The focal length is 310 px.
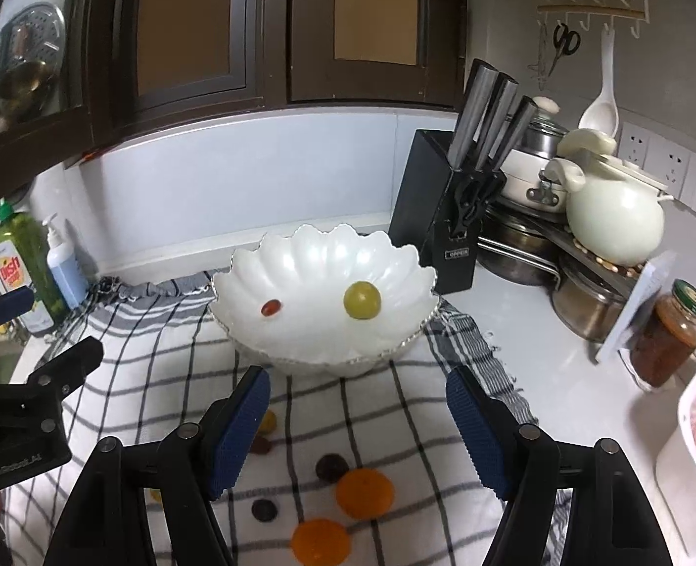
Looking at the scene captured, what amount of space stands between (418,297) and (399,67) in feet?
1.42

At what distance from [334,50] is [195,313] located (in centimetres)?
49.5

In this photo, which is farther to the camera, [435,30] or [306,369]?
[435,30]

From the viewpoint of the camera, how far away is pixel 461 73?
0.49 meters

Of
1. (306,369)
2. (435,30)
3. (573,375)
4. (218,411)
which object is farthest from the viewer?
(435,30)

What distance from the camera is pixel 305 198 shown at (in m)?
0.51

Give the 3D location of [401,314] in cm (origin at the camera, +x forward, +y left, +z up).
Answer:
(38.4, -6.8, -4.0)

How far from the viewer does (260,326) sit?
0.38 metres

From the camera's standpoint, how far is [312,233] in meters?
0.48

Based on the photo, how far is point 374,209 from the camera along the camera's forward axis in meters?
0.56

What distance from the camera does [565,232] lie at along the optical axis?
0.36 m

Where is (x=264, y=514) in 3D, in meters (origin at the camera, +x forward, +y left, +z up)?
(0.192, 0.071, -0.190)

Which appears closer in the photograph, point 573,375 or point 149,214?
point 573,375

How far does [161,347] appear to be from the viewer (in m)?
0.35

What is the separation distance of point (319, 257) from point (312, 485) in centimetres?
33.3

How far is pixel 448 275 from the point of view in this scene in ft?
1.43

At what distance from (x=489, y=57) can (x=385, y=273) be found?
474 millimetres

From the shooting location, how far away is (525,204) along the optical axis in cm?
41.5

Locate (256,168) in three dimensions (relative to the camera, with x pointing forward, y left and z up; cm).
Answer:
(44.8, 14.7, 18.3)

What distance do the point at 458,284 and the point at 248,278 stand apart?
316 millimetres

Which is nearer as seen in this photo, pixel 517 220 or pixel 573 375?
pixel 573 375

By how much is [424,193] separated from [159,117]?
51.7 centimetres

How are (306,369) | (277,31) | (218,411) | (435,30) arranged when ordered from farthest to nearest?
(435,30) > (277,31) > (306,369) > (218,411)
